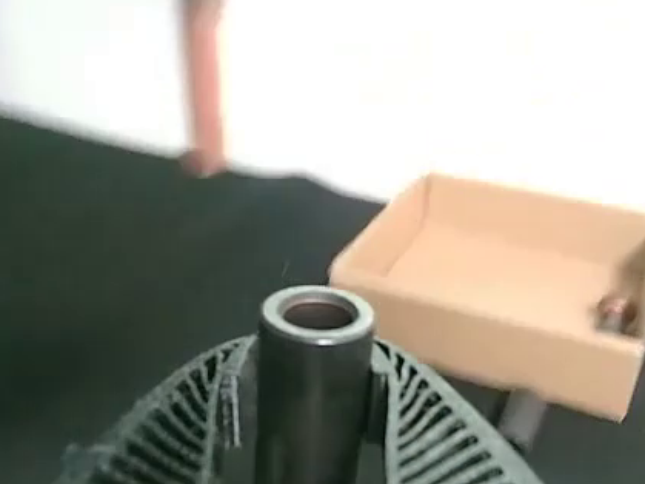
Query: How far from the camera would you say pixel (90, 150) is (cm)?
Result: Estimated at 49.3 centimeters.
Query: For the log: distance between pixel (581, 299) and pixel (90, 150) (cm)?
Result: roughly 34.7 centimeters
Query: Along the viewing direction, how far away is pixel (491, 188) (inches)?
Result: The depth is 13.2 inches.
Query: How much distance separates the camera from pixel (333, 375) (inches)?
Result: It's 4.4 inches away.
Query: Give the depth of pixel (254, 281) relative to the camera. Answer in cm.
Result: Somewhere near 33.3 centimeters.
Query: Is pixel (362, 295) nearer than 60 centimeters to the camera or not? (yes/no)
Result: yes
